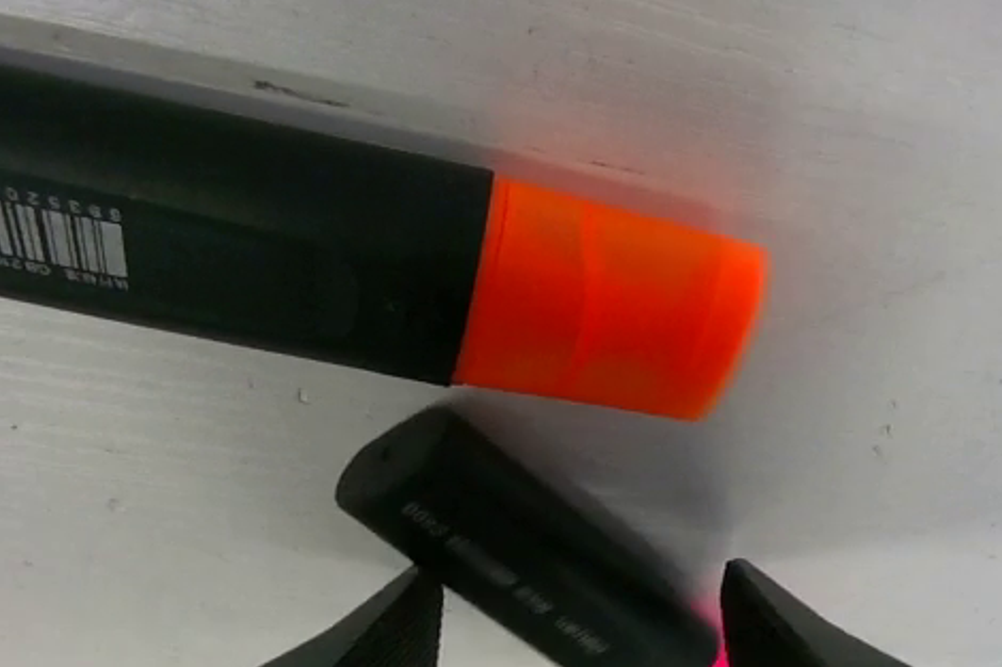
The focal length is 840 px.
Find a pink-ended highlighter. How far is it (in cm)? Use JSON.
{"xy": [525, 550], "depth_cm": 12.5}
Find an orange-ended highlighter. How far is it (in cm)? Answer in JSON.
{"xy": [114, 203], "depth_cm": 8.1}
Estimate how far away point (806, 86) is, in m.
0.092
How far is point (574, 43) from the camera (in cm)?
8.7
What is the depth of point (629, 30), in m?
0.086
